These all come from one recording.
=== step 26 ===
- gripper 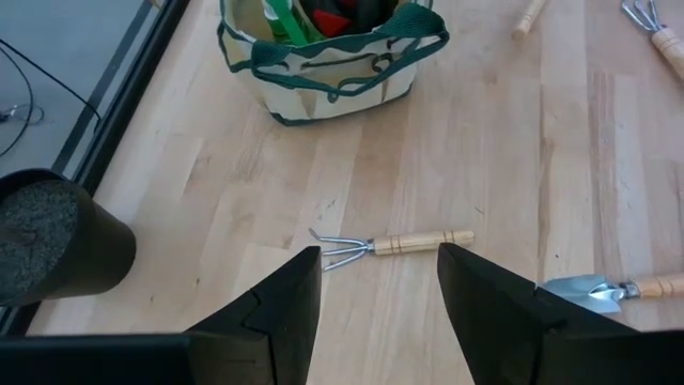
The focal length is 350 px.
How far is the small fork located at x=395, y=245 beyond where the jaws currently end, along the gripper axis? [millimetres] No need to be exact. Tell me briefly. Around 194 millimetres forward.
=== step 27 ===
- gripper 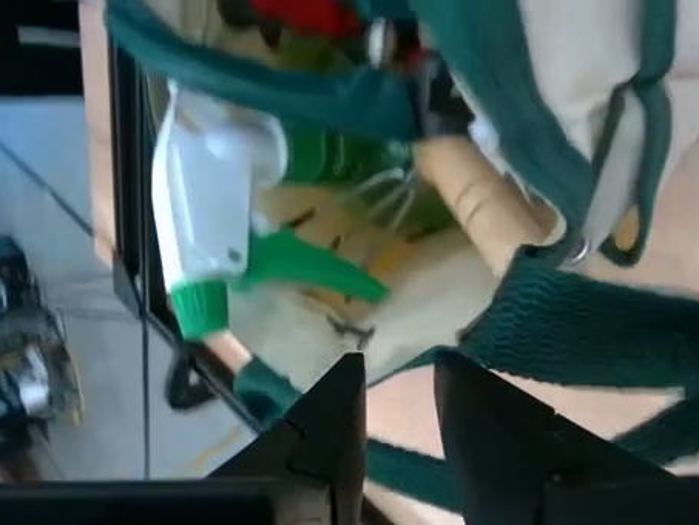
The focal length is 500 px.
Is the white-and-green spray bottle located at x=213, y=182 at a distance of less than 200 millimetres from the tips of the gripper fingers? yes
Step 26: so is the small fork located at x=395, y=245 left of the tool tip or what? no
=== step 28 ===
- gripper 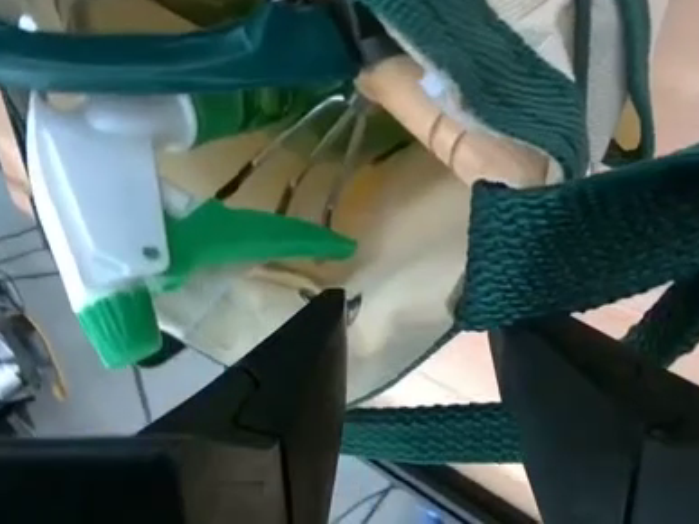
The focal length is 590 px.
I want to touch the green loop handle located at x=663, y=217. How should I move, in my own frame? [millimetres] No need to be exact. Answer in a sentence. The move is 32 millimetres to the right, 26 millimetres up and 21 millimetres back.
